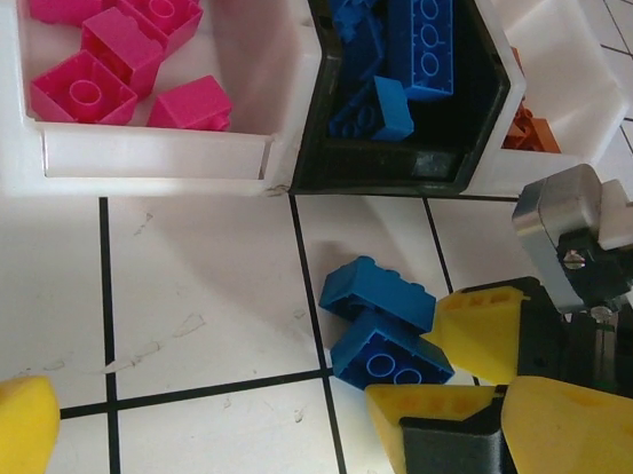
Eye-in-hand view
> Slicing the image top to bottom at a point between the blue brick at (x=420, y=1) and the magenta brick at (x=197, y=105), would the blue brick at (x=420, y=1) be in the left or right half?
(a) right
(b) left
(a)
> Suppose a camera move to centre the blue brick at (x=420, y=1) is too large. Which side of centre will the blue brick at (x=420, y=1) end up on, left or right?
(a) left
(b) right
(a)
